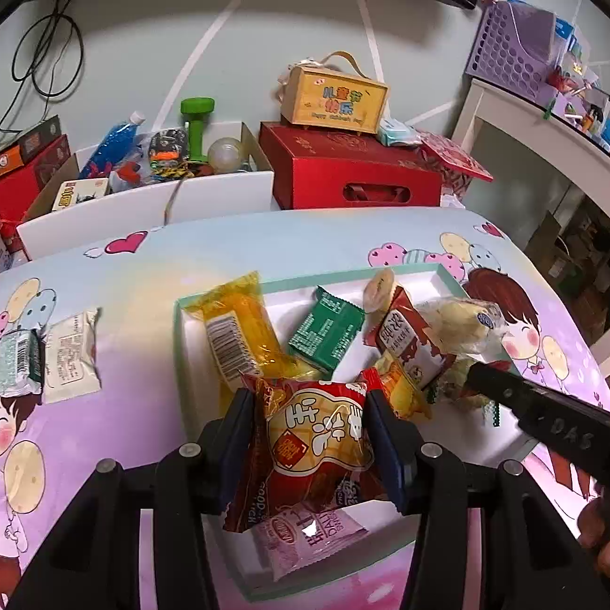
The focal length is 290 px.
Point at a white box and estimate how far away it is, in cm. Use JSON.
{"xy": [124, 212], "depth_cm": 31.9}
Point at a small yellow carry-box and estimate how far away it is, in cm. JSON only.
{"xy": [320, 96], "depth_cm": 45.3}
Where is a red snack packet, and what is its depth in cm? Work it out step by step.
Position in the image: (400, 335)
Edge pixels: (390, 353), (427, 324)
Apparent size = √((427 − 390)² + (353 − 324)²) = 47 px
Physical size ≈ 4.0 cm
Distance = focal length × physical size ÷ apparent size = 290 × 4.0 ÷ 47 = 24.7 cm
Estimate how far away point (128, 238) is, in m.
0.303
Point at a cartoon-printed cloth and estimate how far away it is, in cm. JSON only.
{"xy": [132, 363], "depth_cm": 21.3}
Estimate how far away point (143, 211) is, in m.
0.330
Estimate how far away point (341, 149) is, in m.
0.467
